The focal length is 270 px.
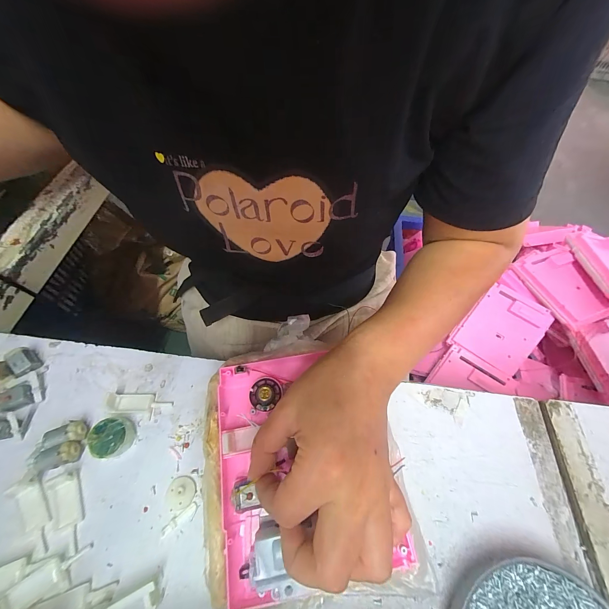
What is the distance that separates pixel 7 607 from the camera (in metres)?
0.188

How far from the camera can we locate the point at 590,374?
501mm

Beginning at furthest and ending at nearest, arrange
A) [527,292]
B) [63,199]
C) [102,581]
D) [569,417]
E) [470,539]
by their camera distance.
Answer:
[527,292] → [63,199] → [569,417] → [470,539] → [102,581]

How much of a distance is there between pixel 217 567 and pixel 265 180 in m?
0.268

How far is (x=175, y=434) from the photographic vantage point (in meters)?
0.260

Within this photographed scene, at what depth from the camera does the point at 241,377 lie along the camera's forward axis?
0.254 m

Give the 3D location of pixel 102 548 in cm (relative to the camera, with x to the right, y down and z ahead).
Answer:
(-16.1, 19.4, 21.6)

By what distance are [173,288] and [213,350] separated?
61.0 cm

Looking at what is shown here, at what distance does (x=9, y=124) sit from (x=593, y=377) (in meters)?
1.013

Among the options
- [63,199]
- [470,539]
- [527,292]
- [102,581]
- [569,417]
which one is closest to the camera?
[102,581]

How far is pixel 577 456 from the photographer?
25.8 cm

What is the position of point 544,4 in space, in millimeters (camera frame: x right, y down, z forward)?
(114, -142, 129)

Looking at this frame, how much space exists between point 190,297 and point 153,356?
5.03 inches

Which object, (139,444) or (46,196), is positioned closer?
(139,444)

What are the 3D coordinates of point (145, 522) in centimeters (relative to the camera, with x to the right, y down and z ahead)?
(-13.2, 18.2, 22.6)

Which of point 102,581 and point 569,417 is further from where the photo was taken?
point 569,417

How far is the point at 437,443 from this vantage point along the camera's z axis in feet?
0.874

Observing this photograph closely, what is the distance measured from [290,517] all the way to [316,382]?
7.6 cm

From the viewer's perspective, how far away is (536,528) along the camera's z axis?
9.30 inches

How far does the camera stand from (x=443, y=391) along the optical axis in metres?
0.291

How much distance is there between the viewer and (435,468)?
25.6 cm

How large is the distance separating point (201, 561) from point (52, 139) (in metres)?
0.587

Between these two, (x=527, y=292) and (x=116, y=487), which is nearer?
(x=116, y=487)
